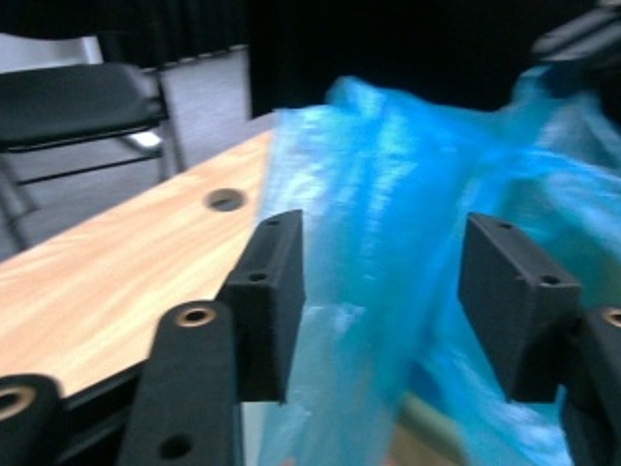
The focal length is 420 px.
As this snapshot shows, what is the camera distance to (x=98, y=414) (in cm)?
6.5

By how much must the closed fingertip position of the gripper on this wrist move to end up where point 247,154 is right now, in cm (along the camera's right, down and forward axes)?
(-11.0, -12.2, 51.4)

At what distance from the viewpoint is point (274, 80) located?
153.2 centimetres

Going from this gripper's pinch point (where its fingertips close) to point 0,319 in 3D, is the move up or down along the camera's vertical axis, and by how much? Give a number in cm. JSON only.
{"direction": "down", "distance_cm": 6.9}

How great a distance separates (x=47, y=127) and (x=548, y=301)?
1.144 meters

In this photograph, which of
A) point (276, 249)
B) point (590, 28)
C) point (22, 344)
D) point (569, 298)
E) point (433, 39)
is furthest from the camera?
point (433, 39)

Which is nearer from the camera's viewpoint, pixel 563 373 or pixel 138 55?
pixel 563 373

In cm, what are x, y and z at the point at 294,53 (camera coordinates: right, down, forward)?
(-5.4, -62.6, 147.6)

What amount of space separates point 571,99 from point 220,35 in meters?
2.626

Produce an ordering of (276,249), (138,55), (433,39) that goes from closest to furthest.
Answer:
(276,249) < (433,39) < (138,55)

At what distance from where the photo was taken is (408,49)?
1.306m

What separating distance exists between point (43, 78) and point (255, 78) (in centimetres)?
62.8

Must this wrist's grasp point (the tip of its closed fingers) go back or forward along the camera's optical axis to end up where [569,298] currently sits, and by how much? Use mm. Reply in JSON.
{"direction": "back", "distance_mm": 49}

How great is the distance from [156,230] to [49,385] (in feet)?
1.488

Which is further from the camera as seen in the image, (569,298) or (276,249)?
(276,249)

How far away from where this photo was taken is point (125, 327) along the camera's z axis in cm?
39.1

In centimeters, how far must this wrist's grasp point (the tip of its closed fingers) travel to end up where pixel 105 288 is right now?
38.2

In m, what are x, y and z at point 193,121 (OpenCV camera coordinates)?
(-0.528, -0.507, 1.963)

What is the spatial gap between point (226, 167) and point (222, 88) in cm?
181.6

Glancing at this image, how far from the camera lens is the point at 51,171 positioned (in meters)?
1.590

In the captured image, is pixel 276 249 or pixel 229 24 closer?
pixel 276 249

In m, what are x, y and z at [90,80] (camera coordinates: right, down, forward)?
(-0.595, -0.414, 1.191)

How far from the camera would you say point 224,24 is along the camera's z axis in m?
2.480

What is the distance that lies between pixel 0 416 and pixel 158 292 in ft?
1.264

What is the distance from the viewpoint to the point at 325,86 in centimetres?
160.5

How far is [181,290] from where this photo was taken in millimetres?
426

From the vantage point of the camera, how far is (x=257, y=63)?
4.836 ft
